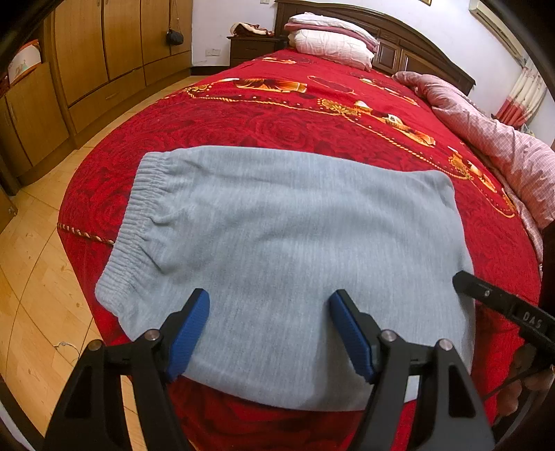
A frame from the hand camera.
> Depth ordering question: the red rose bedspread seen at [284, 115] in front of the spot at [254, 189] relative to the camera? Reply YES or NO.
NO
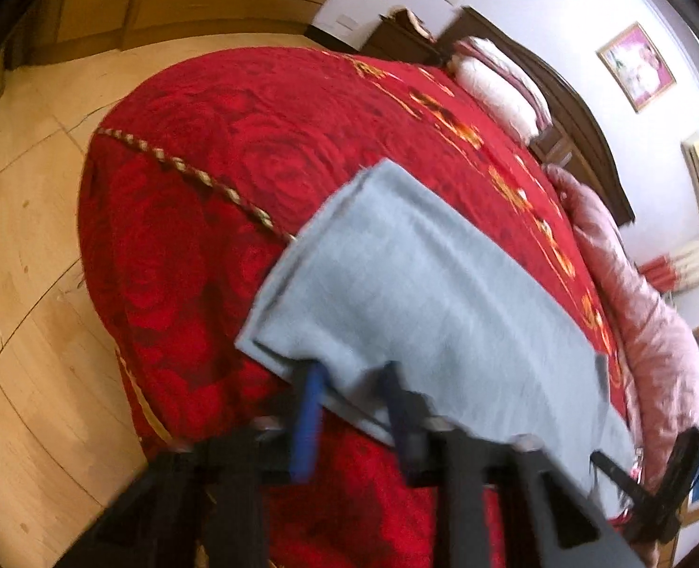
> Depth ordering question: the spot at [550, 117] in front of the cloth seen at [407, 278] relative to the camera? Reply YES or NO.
NO
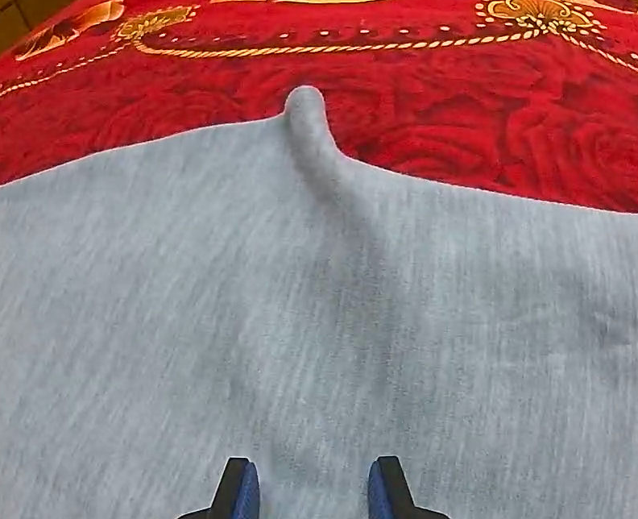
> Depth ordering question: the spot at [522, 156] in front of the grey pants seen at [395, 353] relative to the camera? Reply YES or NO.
NO
